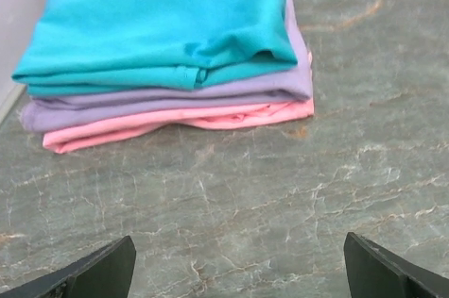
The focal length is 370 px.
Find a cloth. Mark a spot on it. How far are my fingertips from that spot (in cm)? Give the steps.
Where the fingertips would meet: pixel (238, 245), depth ≈ 14.9 cm
Cloth: pixel (114, 30), depth ≈ 30.2 cm
Forward = object depth - fingertip depth = 30.2 - 14.9 = 15.3 cm
Right of the fingertips ≈ -10.3 cm
Down from the fingertips ≈ -15.7 cm
Straight-line distance = √(forward² + right² + down²) = √(15.3² + (-10.3)² + (-15.7)²) = 24.2 cm
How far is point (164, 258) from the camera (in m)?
0.24
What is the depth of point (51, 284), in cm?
9.4
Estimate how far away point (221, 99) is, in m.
0.29
